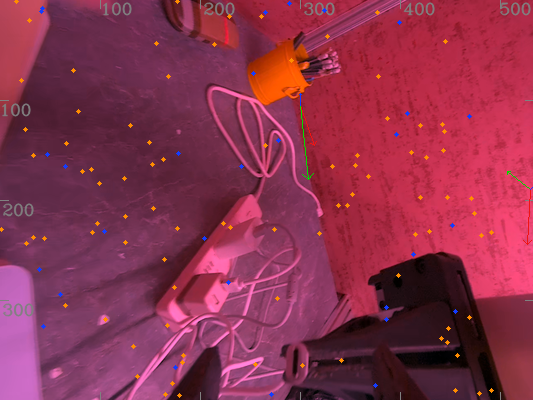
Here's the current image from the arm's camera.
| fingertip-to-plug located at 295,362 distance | 1 inch |
